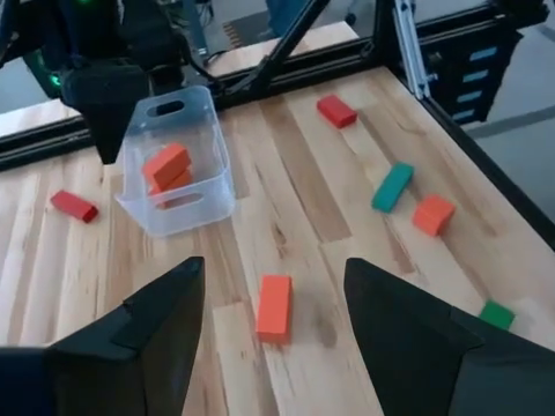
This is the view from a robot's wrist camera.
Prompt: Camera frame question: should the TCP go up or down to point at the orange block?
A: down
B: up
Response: A: down

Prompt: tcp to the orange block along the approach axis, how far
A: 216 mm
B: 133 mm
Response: A: 216 mm

